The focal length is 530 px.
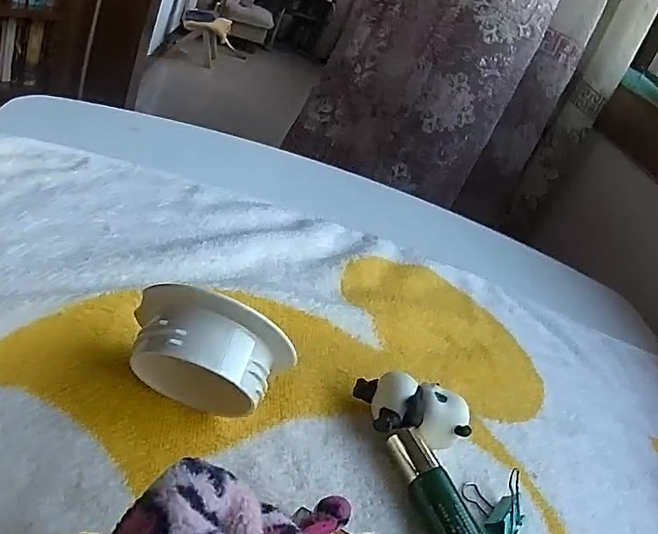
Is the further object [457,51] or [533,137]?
[533,137]

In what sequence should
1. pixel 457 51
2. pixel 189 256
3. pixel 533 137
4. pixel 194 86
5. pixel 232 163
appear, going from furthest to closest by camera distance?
pixel 194 86 → pixel 533 137 → pixel 457 51 → pixel 232 163 → pixel 189 256

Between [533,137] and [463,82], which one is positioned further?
[533,137]

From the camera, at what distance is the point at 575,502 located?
257mm

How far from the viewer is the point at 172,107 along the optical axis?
252.2cm

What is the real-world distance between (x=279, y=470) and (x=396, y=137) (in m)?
0.628

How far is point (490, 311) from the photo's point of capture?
15.54 inches

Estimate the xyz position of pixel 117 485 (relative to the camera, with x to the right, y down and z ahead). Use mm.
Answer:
(-71, 72, 156)

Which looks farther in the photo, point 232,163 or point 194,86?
point 194,86

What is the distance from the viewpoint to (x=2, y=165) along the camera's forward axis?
296mm

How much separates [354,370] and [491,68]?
0.577 m

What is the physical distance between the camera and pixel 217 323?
17.3cm

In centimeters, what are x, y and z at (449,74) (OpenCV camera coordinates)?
(17.2, -27.1, 68.8)

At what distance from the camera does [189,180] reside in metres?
0.369

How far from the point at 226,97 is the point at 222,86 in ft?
0.712

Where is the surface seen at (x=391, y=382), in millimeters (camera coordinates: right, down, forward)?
(29, 51, 232)

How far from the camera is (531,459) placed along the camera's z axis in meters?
0.270

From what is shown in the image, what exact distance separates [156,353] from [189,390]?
0.081 ft

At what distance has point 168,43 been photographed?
3.154 meters

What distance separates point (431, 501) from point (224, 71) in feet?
11.544

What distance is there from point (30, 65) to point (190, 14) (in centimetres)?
225.3

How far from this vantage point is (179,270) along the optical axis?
0.268 m

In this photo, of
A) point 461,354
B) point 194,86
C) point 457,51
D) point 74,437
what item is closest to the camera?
point 74,437
